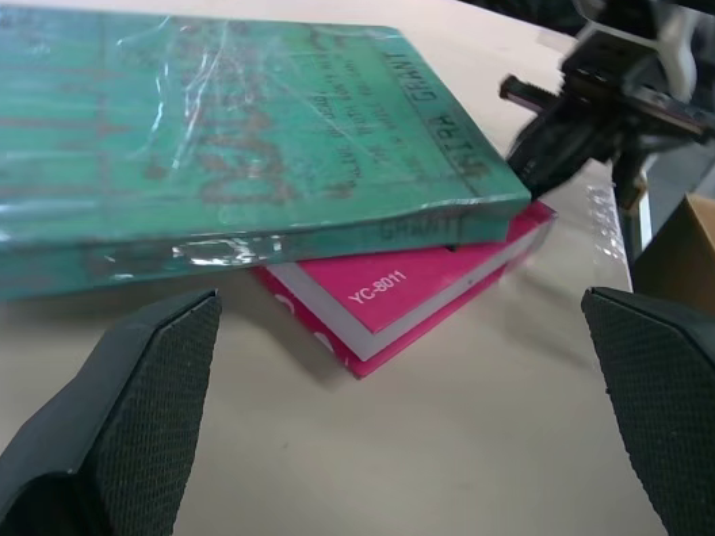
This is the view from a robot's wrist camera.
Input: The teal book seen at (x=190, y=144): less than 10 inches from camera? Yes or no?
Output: Yes
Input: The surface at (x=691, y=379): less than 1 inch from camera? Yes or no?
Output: No
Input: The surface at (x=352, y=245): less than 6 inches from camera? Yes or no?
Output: No
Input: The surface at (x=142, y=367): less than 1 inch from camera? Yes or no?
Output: No
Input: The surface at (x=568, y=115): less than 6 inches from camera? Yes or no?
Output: No
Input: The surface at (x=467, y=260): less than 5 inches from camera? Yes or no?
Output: No
